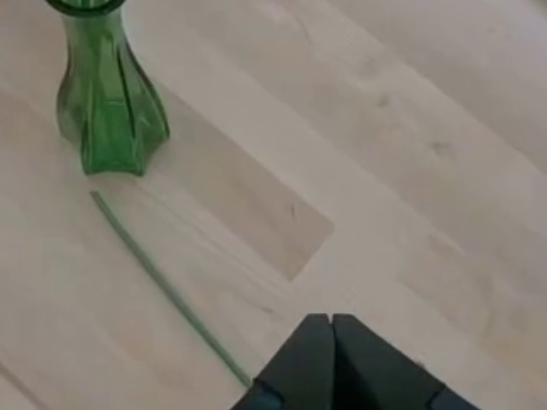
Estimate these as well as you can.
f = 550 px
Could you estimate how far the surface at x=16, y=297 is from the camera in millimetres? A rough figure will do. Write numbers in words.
two hundred ninety-eight millimetres

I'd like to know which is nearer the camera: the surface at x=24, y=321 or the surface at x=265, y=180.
the surface at x=24, y=321

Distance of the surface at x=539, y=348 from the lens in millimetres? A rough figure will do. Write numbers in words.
three hundred thirty-eight millimetres

